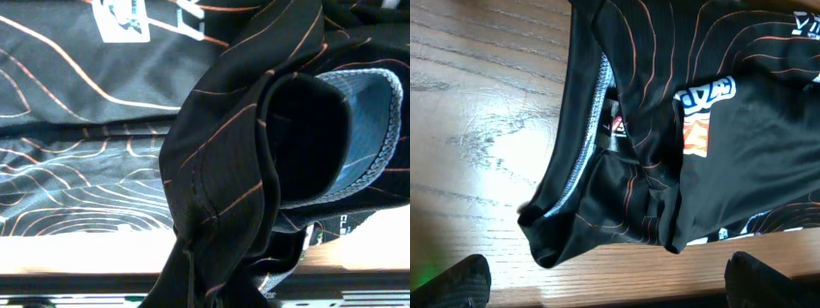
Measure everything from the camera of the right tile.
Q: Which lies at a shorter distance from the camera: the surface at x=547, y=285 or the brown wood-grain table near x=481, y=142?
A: the brown wood-grain table near x=481, y=142
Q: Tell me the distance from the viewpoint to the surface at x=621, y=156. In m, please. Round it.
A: about 0.19 meters
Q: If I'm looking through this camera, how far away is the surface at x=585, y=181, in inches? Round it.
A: about 8 inches
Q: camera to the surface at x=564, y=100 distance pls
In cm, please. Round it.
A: about 17 centimeters
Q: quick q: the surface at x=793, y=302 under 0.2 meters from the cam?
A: yes
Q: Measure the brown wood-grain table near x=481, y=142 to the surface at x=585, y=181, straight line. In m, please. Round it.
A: about 0.07 meters
